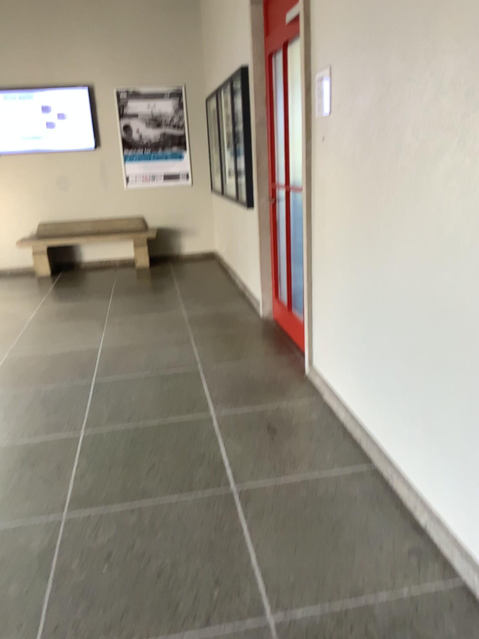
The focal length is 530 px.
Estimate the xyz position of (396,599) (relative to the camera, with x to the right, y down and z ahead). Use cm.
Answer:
(49, 88, 165)

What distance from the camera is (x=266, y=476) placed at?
232cm

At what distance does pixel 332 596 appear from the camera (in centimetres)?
168

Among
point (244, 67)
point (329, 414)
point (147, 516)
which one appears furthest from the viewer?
point (244, 67)

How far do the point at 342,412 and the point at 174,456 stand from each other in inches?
35.7

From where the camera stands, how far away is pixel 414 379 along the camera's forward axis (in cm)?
196

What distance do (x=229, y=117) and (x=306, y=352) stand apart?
2.59 m

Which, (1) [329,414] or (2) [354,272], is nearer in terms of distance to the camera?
(2) [354,272]

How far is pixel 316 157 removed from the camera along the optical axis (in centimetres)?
275

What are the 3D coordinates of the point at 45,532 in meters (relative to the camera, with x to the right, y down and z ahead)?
(-0.76, 0.83, 2.06)

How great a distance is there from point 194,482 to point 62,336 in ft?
7.82

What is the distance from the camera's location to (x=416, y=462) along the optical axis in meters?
2.01

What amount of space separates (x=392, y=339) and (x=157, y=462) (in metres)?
1.21

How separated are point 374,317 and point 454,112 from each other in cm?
93

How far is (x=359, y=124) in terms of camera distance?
2.20 metres

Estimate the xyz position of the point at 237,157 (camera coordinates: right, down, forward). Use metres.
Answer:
(-0.03, -1.42, 4.70)

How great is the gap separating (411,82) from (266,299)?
8.69 ft

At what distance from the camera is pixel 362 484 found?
2.23m

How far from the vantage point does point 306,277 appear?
9.98 feet

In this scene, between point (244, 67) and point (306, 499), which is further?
point (244, 67)

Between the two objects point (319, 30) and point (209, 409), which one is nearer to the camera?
point (319, 30)

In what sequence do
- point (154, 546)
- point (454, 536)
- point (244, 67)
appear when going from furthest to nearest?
point (244, 67) → point (154, 546) → point (454, 536)

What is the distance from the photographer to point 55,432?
2797mm
